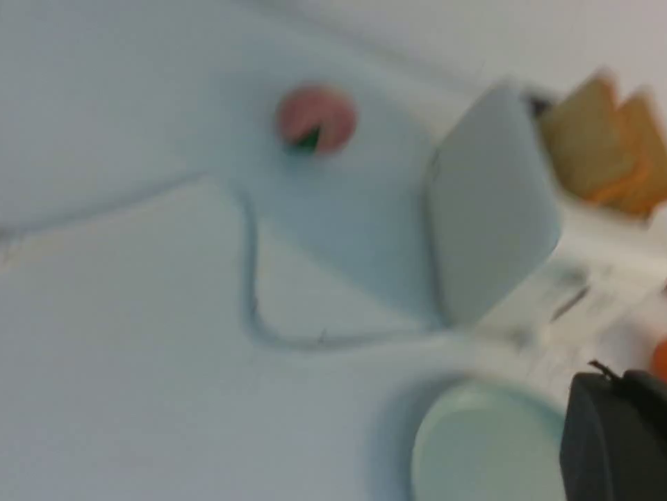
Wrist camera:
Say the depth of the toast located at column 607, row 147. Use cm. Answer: Close to 46.2 cm.
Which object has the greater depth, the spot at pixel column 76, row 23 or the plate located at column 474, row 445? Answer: My answer is the spot at pixel column 76, row 23.
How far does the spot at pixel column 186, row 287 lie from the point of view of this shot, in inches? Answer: 17.7 in or so.
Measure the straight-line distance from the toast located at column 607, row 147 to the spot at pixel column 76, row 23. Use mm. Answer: Looks like 453 mm.
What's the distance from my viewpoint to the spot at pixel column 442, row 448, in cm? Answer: 44.9 cm, roughly.
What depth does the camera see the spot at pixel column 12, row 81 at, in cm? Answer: The spot at pixel column 12, row 81 sits about 49.9 cm away.
